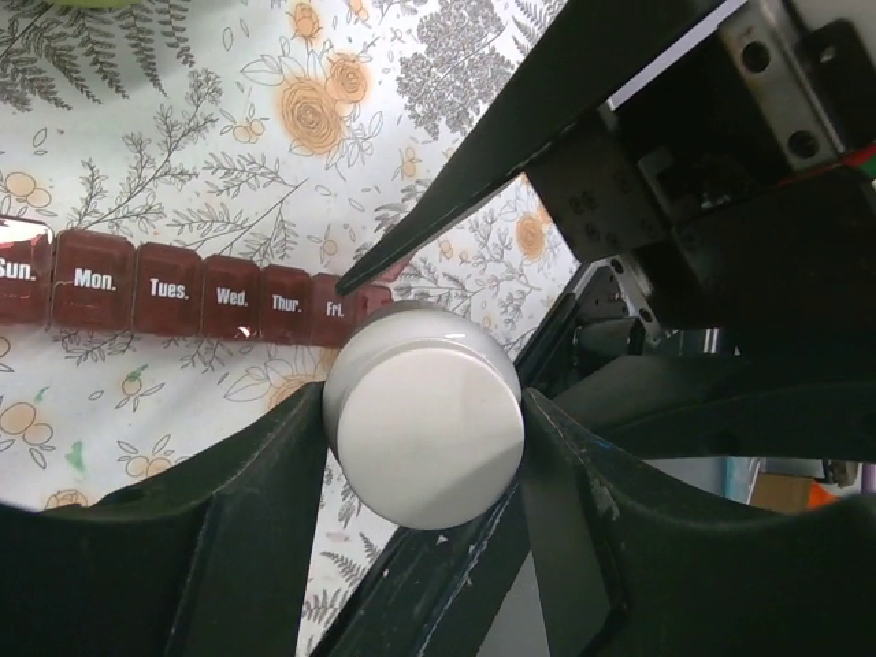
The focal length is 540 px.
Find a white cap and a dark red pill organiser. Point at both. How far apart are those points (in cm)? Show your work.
White cap: pixel (430, 424), depth ≈ 10.9 cm
Dark red pill organiser: pixel (77, 279), depth ≈ 20.8 cm
Difference in the image plane ≈ 14.3 cm
Depth difference = 20.8 - 10.9 = 9.9 cm
Total distance = √(difference in the image plane² + depth difference²) = √(14.3² + 9.9²) = 17.4 cm
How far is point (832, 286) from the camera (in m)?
0.114
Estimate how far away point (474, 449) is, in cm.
11.1
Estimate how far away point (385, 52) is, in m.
0.354
